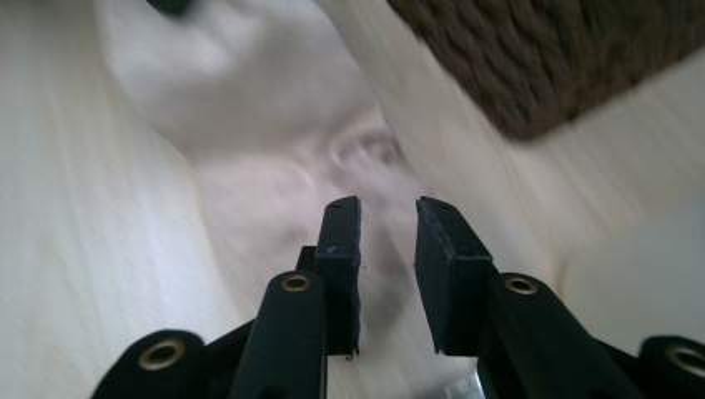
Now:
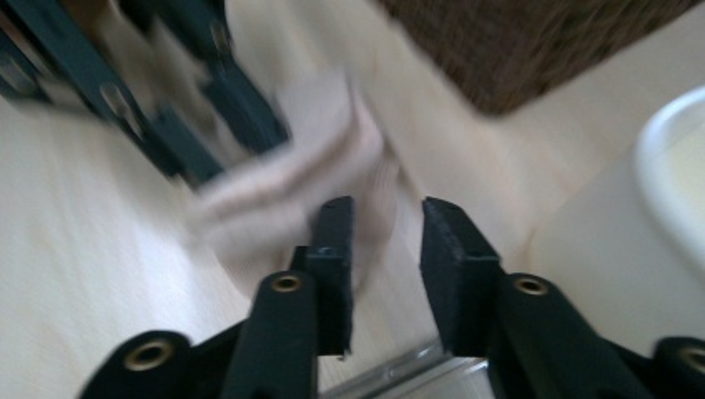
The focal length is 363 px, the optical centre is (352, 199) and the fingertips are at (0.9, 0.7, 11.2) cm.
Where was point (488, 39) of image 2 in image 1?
[520, 61]
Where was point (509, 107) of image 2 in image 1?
[540, 132]
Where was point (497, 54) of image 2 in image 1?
[531, 77]
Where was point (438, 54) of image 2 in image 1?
[465, 78]
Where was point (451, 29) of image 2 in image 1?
[484, 53]
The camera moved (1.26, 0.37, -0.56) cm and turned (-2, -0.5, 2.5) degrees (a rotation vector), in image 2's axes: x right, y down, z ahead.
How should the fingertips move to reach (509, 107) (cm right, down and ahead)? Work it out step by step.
Match in image 1: (540, 132)
Lens distortion: small
With the camera's turn undone = (540, 132) rotated by (2, 0.5, -2.5) degrees = (542, 110)
Disparity in x = 542 - 509 = 33 px
Pixels from centre = 542 - 352 = 190 px
Depth = (focal length * move right - pixels from centre * move ahead) / disparity = (363 * 1.26 - 190 * (-0.56)) / 33 = (457.38 - (-106.4)) / 33 = 563.78 / 33 = 17.1 cm
Right of the camera = (x - centre x) * depth / focal length = (509 - 352) * 17.1 / 363 = 7.4 cm
Down from the camera = (y - centre y) * depth / focal length = (107 - 199) * 17.1 / 363 = -4.3 cm
Offset = (right, down, depth) - fingertips = (7.4, -4.3, 17.1) - (0.9, 0.7, 11.2) = (6.5, -5.0, 5.9) cm
Would closing now pinch that exact spot? no
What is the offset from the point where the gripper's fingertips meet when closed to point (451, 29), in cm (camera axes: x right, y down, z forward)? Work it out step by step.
Match in image 1: (484, 53)
Lens distortion: small
With the camera's turn undone = (484, 53) rotated by (2, 0.5, -2.5) degrees = (483, 32)
Disparity in x = 483 - 451 = 32 px
Pixels from centre = 483 - 352 = 131 px
Depth = (focal length * move right - pixels from centre * move ahead) / disparity = (363 * 1.26 - 131 * (-0.56)) / 32 = (457.38 - (-73.36)) / 32 = 530.74 / 32 = 16.6 cm
Right of the camera = (x - centre x) * depth / focal length = (451 - 352) * 16.6 / 363 = 4.5 cm
Down from the camera = (y - centre y) * depth / focal length = (29 - 199) * 16.6 / 363 = -7.8 cm
Offset = (right, down, depth) - fingertips = (4.5, -7.8, 16.6) - (0.9, 0.7, 11.2) = (3.6, -8.5, 5.4) cm
Would closing now pinch that exact spot? no
